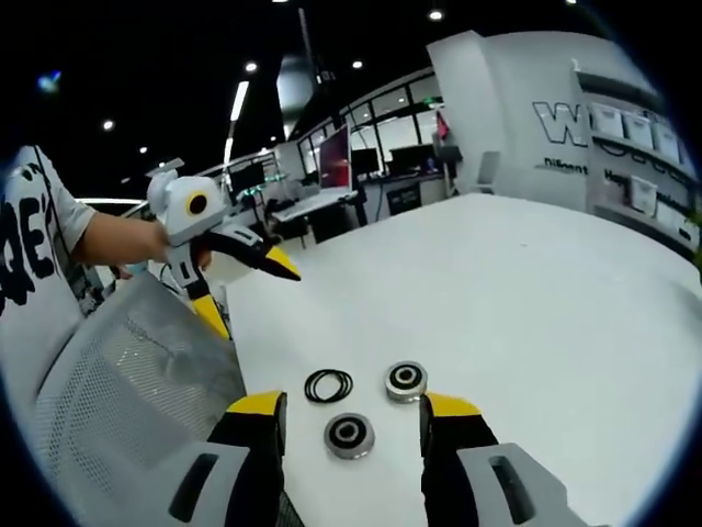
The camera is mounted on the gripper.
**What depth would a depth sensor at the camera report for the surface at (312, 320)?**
35.4 centimeters

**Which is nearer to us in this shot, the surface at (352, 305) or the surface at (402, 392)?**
the surface at (402, 392)

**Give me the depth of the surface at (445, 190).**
229.5 centimeters

